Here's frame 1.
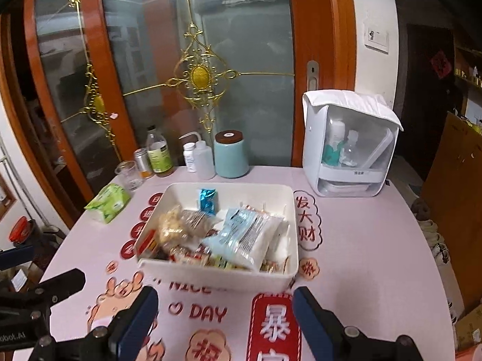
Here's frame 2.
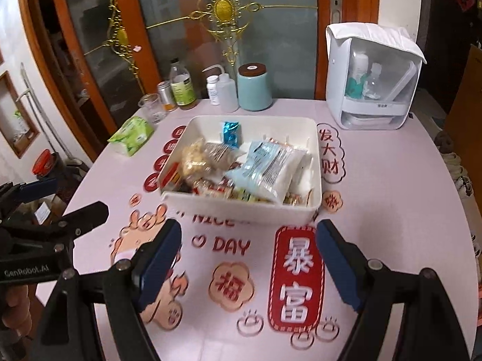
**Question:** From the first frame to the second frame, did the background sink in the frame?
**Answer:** no

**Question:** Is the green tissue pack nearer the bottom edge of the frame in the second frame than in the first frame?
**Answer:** no

